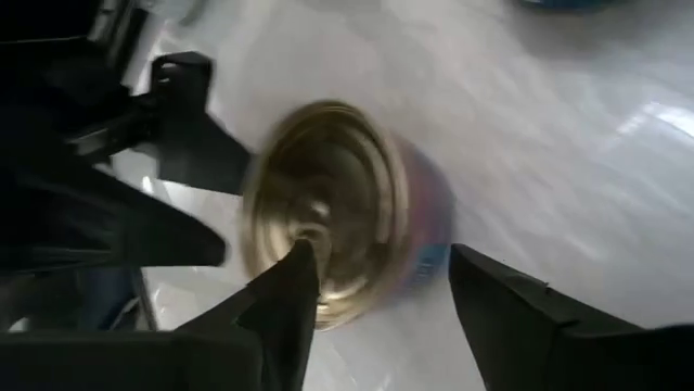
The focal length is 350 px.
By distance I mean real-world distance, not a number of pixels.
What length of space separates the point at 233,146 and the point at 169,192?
182mm

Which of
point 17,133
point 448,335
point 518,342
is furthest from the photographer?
point 448,335

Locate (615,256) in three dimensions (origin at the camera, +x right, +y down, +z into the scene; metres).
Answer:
(0.084, 0.019, 0.110)

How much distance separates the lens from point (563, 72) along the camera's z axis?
125 millimetres

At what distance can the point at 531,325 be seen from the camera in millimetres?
66

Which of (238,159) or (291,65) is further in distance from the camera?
(291,65)

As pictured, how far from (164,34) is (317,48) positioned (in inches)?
10.28

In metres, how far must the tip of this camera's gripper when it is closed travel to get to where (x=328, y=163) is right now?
0.045

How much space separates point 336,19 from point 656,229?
7.18 inches

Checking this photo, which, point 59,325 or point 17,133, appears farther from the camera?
point 59,325

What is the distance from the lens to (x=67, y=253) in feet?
0.393

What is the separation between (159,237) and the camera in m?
0.120

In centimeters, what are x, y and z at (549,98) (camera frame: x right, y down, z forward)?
(7.3, -3.6, 12.7)

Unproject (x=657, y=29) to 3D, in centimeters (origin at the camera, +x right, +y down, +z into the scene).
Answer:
(9.7, -5.2, 11.0)

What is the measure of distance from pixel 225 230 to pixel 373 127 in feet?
0.561

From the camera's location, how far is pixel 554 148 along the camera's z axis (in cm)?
12.4

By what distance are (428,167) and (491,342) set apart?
0.088 metres

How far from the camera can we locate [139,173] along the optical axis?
0.357 metres

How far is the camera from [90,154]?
15.1cm

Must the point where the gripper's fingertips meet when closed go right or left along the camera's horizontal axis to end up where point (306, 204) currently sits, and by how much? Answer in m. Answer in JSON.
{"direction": "left", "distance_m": 0.028}

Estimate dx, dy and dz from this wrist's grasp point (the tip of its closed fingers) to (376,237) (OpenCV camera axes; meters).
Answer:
(-0.002, -0.005, 0.008)

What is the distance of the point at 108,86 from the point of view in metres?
0.158

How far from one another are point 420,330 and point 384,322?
1.8 cm

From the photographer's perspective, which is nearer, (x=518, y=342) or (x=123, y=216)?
(x=518, y=342)

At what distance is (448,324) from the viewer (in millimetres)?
141

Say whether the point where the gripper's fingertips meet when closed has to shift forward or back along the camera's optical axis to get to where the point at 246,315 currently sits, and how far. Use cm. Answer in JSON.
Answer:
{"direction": "back", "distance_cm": 4.7}

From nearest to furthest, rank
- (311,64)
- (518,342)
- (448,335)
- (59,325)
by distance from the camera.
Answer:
(518,342), (448,335), (311,64), (59,325)
